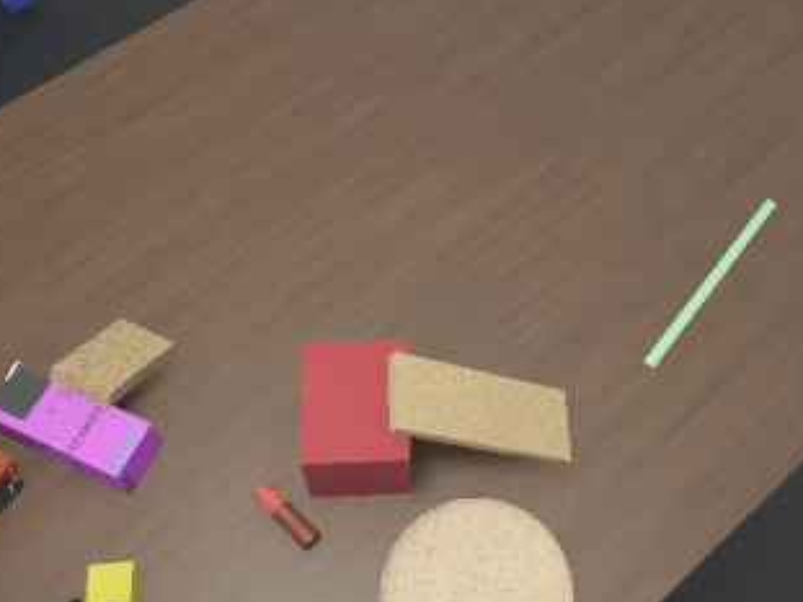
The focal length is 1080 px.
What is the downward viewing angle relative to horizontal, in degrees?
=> 63
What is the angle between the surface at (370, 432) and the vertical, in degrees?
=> 90
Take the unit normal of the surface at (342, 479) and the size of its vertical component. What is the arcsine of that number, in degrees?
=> 0
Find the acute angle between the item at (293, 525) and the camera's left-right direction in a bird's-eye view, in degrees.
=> 46
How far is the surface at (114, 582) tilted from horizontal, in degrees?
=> 1
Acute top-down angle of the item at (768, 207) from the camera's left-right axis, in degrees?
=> 50
